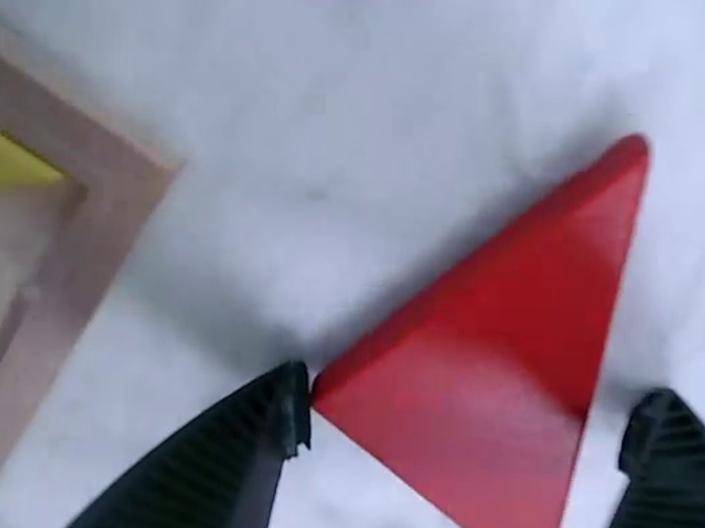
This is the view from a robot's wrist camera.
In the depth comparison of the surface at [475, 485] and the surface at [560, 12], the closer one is the surface at [560, 12].
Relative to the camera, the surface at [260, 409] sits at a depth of 0.110 meters.
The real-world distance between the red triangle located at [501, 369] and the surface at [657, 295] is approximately 0.033 meters.
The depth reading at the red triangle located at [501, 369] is 0.118 meters.
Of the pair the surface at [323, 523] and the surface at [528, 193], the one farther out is the surface at [323, 523].
